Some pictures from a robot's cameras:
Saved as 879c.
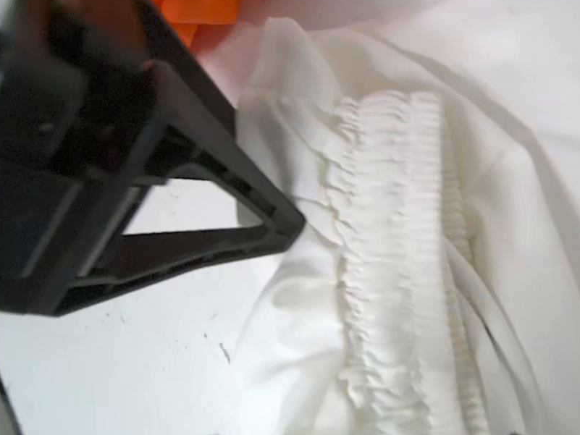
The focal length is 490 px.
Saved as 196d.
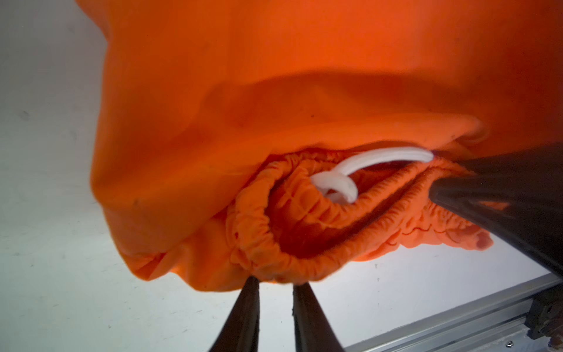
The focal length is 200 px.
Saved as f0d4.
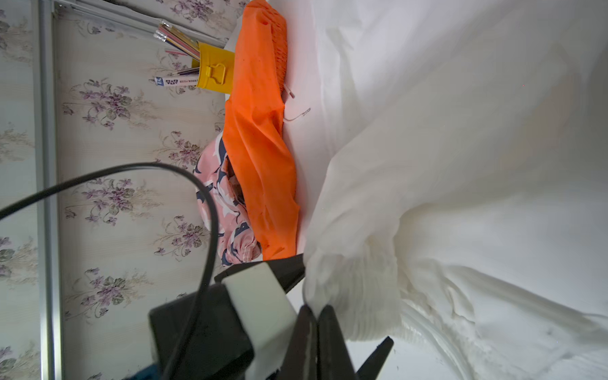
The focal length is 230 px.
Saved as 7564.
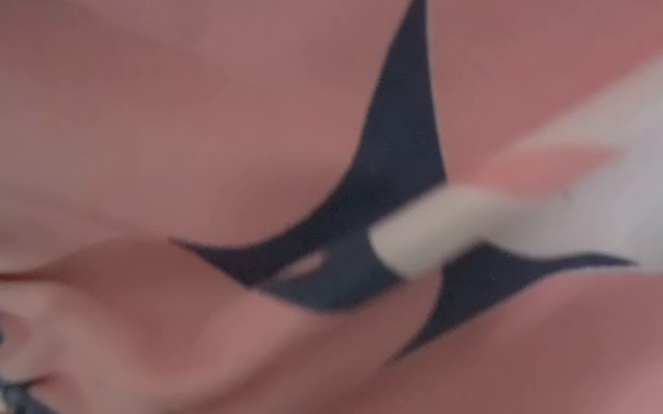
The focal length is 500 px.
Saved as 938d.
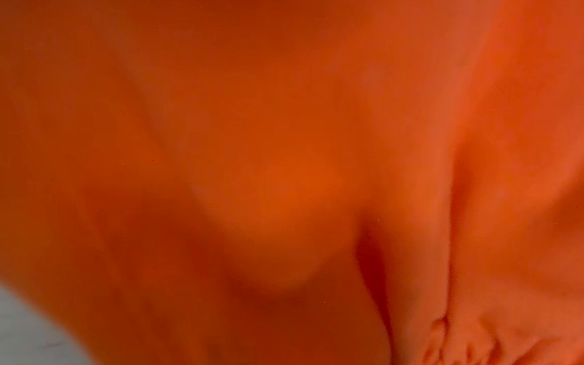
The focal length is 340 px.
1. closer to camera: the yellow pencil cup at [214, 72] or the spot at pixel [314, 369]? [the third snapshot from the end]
The spot at pixel [314, 369]
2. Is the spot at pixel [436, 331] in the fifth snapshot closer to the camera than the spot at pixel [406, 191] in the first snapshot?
Yep
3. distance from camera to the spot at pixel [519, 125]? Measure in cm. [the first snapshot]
Roughly 18.2 cm
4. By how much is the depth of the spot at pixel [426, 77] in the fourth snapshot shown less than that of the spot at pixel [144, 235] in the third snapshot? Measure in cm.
54.8 cm
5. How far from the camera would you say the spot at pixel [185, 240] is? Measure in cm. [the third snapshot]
Roughly 68.8 cm
